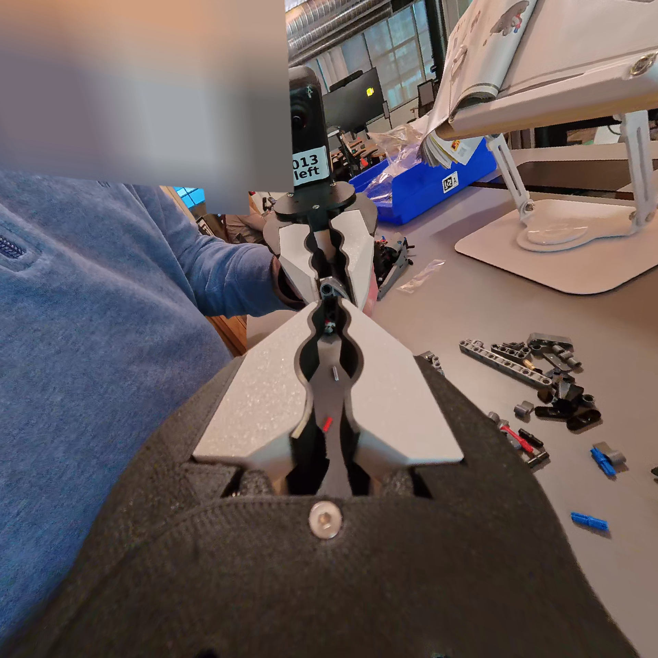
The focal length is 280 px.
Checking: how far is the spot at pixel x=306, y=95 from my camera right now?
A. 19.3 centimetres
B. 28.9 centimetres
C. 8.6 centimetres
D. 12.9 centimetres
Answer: A.
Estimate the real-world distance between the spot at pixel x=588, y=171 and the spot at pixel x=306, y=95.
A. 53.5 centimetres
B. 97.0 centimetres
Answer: A.
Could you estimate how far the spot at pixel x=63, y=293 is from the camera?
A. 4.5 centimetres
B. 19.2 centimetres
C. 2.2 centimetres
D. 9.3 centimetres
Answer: B.
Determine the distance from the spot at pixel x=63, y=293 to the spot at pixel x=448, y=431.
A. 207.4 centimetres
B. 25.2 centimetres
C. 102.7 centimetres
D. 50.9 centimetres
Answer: B.
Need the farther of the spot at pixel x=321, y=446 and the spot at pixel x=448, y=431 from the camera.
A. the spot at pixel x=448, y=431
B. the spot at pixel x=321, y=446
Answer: B.
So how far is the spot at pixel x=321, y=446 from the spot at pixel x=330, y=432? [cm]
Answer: 1.7 centimetres
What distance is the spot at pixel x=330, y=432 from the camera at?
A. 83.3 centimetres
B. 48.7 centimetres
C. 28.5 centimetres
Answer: C.
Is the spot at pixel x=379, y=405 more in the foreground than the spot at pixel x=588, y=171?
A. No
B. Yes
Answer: B.
